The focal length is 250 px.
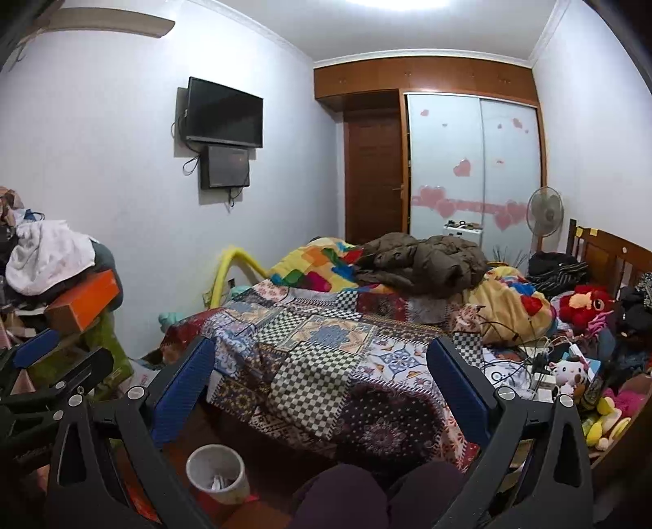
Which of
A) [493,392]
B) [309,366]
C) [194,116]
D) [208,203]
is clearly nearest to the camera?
[493,392]

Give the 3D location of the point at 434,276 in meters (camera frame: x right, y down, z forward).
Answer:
(0.389, 0.022, 0.780)

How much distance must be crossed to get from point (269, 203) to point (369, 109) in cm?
195.6

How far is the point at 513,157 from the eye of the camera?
1.752 m

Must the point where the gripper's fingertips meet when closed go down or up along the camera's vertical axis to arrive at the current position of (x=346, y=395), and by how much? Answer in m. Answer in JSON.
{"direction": "down", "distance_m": 0.273}

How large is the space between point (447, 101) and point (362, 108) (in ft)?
3.777

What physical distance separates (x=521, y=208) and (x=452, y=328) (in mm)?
2109

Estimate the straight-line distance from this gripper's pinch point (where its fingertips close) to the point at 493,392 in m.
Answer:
0.089

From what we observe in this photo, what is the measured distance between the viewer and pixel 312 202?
271.4 cm

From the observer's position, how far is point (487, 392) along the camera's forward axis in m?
0.073

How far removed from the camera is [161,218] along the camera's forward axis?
46.43 inches

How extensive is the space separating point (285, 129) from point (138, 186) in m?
1.478

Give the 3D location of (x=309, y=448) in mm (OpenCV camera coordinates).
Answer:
(-22, 456, 523)

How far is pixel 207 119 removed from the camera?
1210 mm

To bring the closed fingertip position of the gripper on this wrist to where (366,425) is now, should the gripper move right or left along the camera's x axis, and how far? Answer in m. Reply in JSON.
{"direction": "right", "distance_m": 0.111}

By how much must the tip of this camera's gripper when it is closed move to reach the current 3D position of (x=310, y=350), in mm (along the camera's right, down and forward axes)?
(-24, 191, 551)

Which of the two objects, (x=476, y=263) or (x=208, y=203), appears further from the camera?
(x=208, y=203)

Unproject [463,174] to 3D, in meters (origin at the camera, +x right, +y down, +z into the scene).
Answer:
(1.433, -0.938, 2.052)

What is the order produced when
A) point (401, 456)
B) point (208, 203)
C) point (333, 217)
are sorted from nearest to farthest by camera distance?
point (401, 456) → point (208, 203) → point (333, 217)

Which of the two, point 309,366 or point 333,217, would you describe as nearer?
point 309,366

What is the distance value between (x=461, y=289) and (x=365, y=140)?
2.736m

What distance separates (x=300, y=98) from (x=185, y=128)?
4.990 ft

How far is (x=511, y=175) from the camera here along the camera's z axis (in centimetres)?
182.5

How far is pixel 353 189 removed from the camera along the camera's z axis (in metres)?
3.232

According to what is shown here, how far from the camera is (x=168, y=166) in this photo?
1.144 meters

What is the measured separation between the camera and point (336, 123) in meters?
2.944

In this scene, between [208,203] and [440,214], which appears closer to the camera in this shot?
[208,203]
